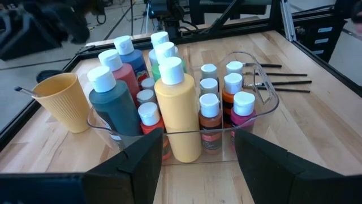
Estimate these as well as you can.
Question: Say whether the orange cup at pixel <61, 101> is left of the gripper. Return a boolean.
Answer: true

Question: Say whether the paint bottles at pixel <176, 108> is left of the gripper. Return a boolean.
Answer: true

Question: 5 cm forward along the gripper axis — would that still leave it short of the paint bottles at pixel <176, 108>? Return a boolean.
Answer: true

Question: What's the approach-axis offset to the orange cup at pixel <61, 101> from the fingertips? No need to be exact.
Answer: 0.21 m

